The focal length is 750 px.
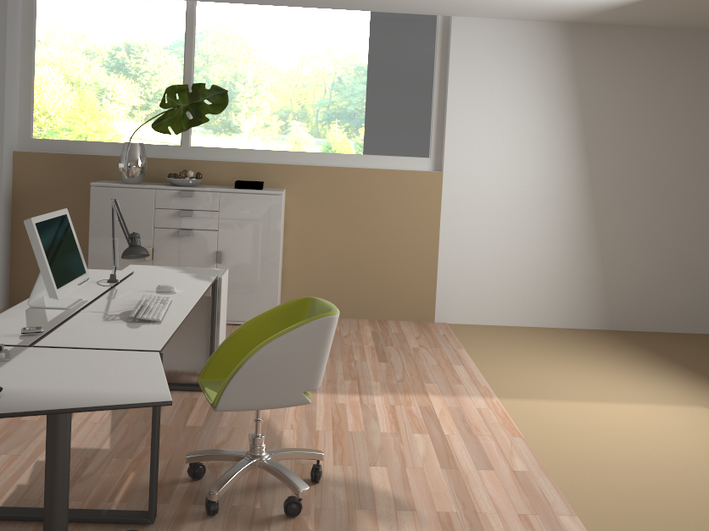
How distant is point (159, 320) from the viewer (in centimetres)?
333

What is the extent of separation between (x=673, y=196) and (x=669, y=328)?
45.7 inches

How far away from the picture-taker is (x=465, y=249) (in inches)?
254

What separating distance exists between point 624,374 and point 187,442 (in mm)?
3117

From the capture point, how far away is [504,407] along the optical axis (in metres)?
4.56

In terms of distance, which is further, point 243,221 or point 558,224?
point 558,224

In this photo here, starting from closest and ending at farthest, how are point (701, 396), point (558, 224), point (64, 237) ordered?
1. point (64, 237)
2. point (701, 396)
3. point (558, 224)

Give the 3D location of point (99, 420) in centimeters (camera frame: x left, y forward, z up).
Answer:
(134, 404, -81)

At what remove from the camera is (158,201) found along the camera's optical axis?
5.90 metres

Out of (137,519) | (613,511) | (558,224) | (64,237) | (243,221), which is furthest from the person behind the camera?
(558,224)

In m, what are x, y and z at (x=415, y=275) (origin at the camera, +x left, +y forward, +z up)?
(-0.52, 6.48, -0.08)

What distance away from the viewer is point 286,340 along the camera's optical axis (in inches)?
123

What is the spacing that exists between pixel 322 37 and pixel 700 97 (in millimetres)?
3292

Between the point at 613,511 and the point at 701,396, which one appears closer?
the point at 613,511

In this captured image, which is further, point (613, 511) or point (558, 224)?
point (558, 224)

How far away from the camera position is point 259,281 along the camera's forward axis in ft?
19.8

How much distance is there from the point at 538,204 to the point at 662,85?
4.86 feet

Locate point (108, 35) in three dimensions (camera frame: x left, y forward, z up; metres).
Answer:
(2.09, 6.13, 1.94)

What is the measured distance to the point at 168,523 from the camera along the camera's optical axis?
3065 millimetres

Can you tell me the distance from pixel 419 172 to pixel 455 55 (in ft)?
3.41

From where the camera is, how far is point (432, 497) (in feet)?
11.2

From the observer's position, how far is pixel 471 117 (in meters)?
6.26

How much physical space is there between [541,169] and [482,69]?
1.00 metres
